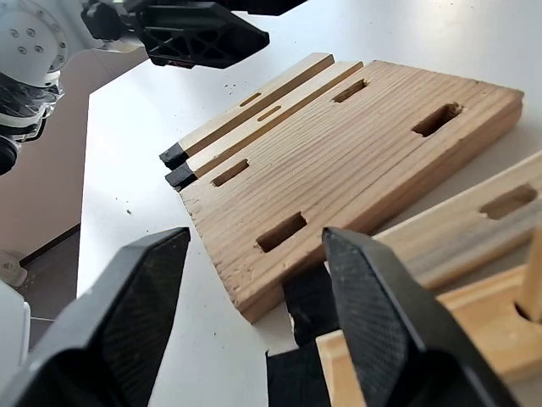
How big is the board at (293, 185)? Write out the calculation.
True size ≈ 23.0 cm
Opposite edges: (207, 249), (443, 74)
Size in the image = √((443 − 207)² + (249 − 74)²) = 294 px
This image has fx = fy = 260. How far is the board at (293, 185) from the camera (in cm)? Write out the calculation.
Distance = focal length × true size / size in the image = 260 × 23.0 / 294 = 20.3 cm
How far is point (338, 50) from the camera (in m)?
0.353
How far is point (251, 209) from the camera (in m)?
0.192
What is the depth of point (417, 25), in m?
0.319
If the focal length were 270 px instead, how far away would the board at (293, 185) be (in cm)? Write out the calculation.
Distance = focal length × true size / size in the image = 270 × 23.0 / 294 = 21.1 cm
